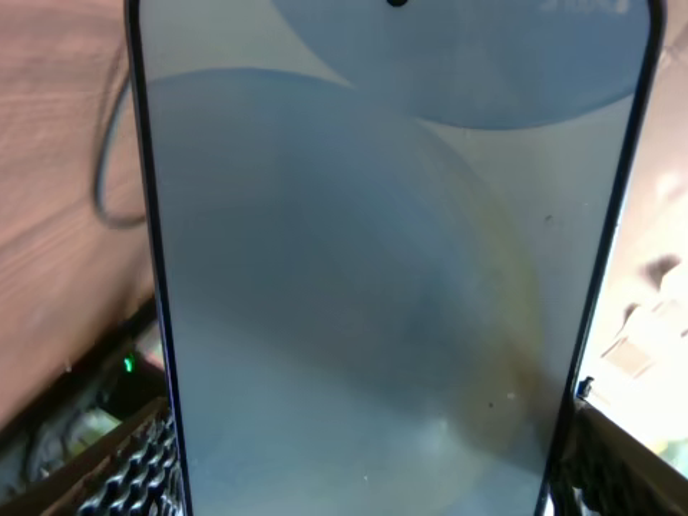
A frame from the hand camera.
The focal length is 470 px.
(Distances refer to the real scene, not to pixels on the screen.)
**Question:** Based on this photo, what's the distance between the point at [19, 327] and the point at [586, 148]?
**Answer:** Around 0.332 meters.

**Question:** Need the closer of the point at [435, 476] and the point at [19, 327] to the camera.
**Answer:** The point at [435, 476].

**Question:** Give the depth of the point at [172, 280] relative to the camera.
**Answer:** Around 0.083 meters.

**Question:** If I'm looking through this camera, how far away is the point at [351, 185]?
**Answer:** Around 0.077 meters.

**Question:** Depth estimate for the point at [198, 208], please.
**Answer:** Around 0.078 meters.

